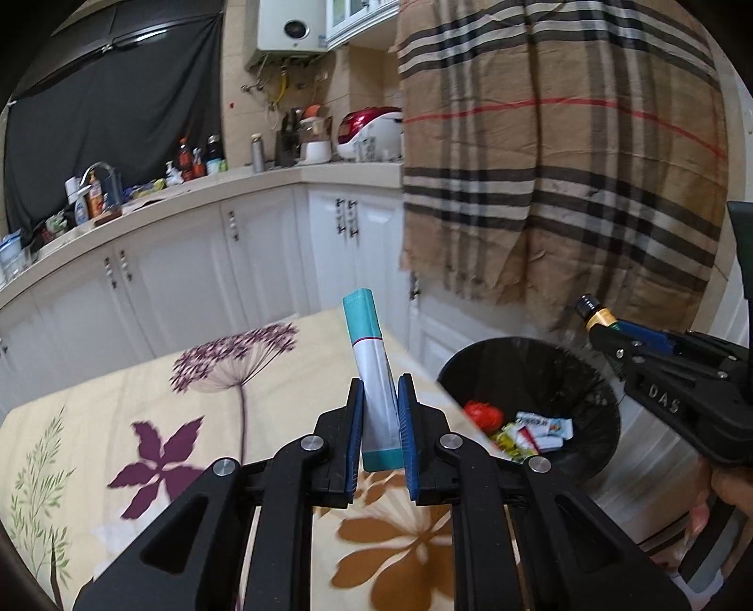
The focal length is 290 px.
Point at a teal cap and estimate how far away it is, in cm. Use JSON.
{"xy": [359, 306], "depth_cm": 14.3}
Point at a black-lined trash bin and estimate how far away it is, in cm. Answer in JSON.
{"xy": [513, 374], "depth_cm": 43.3}
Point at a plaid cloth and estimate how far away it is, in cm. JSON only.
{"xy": [565, 132], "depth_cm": 27.6}
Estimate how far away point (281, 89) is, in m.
1.137
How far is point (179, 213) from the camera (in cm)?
76.7
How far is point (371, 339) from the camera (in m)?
0.131
